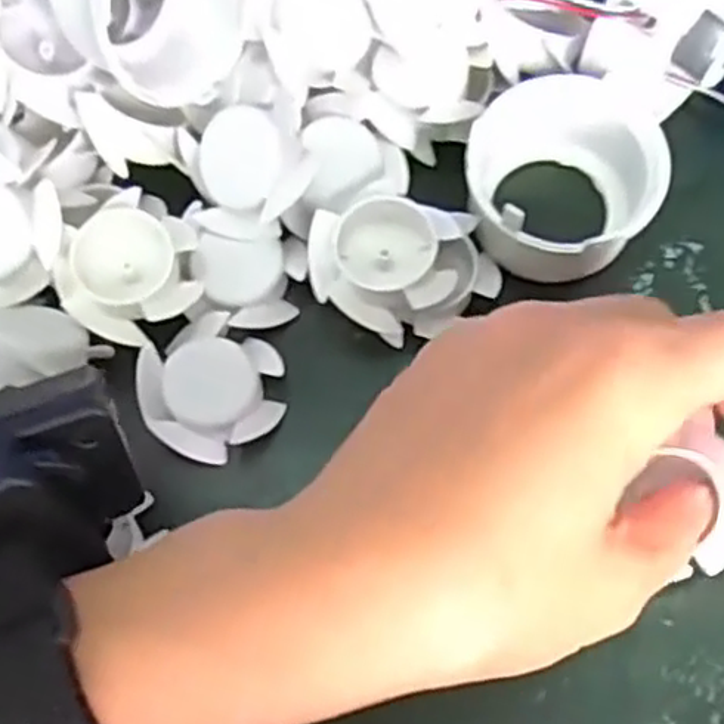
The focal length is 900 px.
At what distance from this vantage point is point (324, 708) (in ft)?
0.544

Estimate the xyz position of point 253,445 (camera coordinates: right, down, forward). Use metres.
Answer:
(-0.032, 0.025, 0.260)

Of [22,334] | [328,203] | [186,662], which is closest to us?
[186,662]

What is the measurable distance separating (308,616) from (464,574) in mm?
31

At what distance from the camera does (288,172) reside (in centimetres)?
26.0

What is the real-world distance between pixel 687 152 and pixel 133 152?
17.0 centimetres

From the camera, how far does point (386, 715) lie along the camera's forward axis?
22.8 cm

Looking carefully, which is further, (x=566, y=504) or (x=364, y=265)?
(x=364, y=265)

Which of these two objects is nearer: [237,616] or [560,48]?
[237,616]

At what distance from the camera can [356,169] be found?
0.899 feet

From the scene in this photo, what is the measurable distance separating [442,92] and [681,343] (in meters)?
0.126

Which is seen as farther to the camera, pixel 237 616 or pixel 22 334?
pixel 22 334

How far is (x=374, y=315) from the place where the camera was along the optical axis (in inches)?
10.10

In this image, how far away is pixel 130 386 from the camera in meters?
0.256

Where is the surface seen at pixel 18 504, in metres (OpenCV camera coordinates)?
(-0.066, 0.028, 0.169)

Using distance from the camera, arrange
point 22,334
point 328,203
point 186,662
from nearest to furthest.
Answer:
point 186,662 → point 22,334 → point 328,203

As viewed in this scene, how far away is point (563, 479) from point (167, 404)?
0.402 ft

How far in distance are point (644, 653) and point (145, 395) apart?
15.4 centimetres

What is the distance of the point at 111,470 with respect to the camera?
19.3 cm

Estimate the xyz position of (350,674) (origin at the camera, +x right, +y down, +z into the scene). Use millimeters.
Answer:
(-2, 61, 167)

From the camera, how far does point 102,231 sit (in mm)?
258

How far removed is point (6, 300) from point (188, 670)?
138 mm

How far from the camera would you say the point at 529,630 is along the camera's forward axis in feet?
0.567
